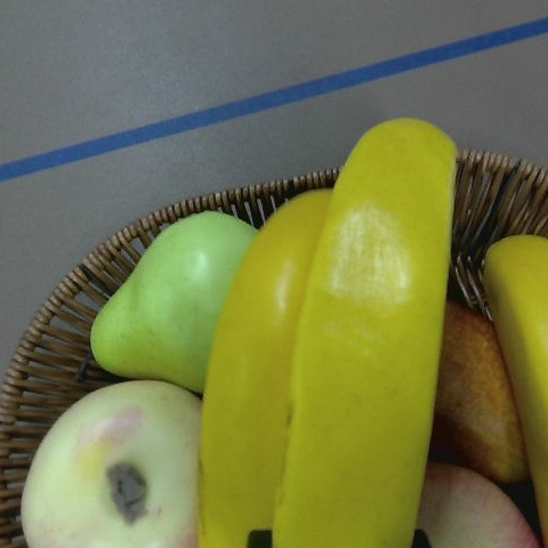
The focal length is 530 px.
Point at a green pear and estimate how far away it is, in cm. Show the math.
Position in the image: (154, 330)
Edge pixels: (140, 378), (196, 213)
Apparent size = sqrt((196 - 140)**2 + (378 - 213)**2) = 174 px
Real size ~ 6.9 cm
Distance from the camera = focal length * real size / apparent size = 530 * 6.9 / 174 = 21.0 cm
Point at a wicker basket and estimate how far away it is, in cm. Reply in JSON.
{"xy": [507, 194], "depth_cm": 24.6}
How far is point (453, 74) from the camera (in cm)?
33.4
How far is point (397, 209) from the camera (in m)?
0.136
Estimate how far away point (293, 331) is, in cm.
14.1
